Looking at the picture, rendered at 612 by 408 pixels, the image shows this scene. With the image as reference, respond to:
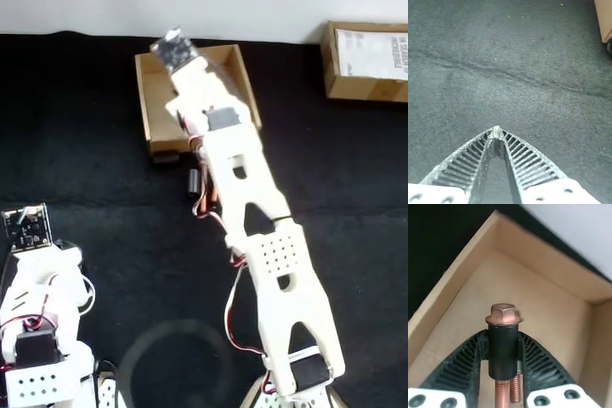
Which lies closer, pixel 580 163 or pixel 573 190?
pixel 573 190

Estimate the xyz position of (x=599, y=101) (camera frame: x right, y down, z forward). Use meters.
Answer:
(0.090, -0.001, 0.194)

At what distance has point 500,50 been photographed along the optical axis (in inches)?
8.21

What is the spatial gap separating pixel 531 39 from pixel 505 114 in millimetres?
95

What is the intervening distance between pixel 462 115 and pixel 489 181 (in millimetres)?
61

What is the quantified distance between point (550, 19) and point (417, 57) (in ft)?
0.510

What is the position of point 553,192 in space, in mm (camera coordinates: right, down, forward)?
(17, 34, 74)

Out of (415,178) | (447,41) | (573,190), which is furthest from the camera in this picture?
(447,41)

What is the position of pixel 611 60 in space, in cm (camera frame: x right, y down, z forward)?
(11.4, -4.7, 21.5)

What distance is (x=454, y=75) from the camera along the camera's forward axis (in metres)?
0.193

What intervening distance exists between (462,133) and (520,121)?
0.053m

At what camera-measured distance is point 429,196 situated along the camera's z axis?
0.068m

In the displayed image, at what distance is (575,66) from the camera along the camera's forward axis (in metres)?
0.208

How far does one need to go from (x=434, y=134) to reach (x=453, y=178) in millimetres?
96

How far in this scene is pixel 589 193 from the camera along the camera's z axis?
0.160 m

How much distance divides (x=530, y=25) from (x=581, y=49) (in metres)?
0.065

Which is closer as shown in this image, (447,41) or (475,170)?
(475,170)

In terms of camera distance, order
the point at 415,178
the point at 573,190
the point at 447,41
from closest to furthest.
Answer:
the point at 573,190, the point at 415,178, the point at 447,41

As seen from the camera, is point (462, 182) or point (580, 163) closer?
point (462, 182)

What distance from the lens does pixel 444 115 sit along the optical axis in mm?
177

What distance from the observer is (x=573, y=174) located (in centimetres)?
16.5

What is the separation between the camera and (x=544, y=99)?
0.624 feet

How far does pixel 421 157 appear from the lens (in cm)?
16.2
